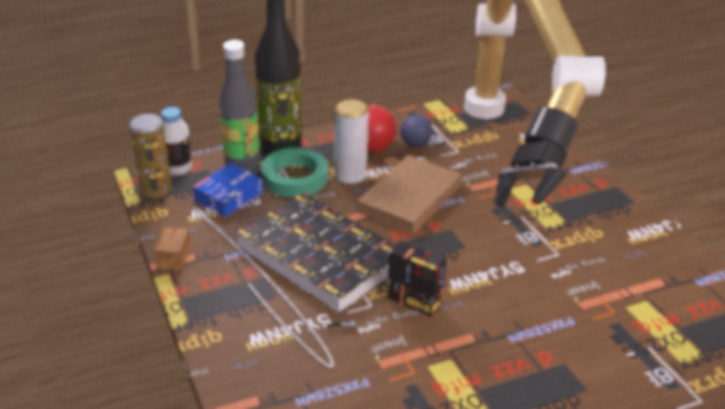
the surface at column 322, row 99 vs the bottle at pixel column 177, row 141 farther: surface at column 322, row 99
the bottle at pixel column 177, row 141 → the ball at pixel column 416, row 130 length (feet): 1.3
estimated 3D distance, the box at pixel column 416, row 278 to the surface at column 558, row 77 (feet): 1.2
